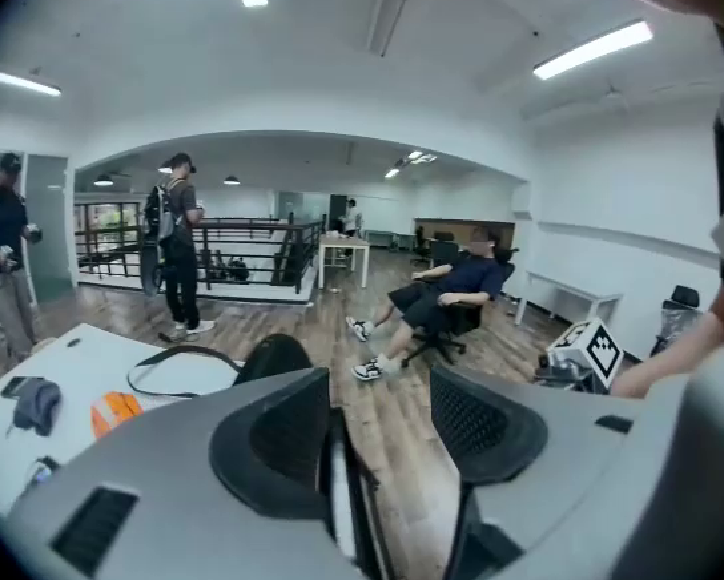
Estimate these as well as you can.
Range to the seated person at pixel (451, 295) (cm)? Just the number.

126.8

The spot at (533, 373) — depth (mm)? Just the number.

1401

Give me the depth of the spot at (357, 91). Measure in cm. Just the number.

177.7

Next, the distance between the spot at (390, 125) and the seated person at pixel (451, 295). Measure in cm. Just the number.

218.2

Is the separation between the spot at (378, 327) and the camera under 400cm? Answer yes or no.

yes

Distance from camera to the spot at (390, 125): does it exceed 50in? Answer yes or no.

yes

